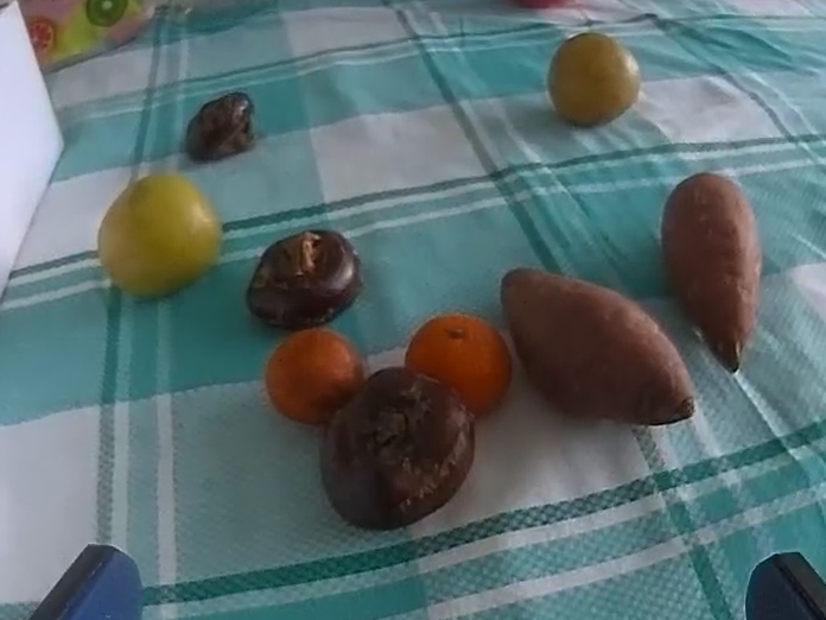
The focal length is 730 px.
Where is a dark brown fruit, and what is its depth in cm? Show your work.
Pixel: (399, 450)
Opposite edges: (339, 515), (452, 391)
Apparent size = √((452 - 339)² + (515 - 391)²) = 168 px
Actual size ≈ 5.0 cm
Distance = focal length × actual size / apparent size = 730 × 5.0 / 168 = 21.7 cm
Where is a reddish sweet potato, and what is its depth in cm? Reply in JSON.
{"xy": [709, 231], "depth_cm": 26.0}
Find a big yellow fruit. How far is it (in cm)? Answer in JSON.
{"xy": [161, 236], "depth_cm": 27.2}
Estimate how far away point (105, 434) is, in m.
0.246
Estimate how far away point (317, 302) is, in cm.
26.7
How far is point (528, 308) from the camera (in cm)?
24.6
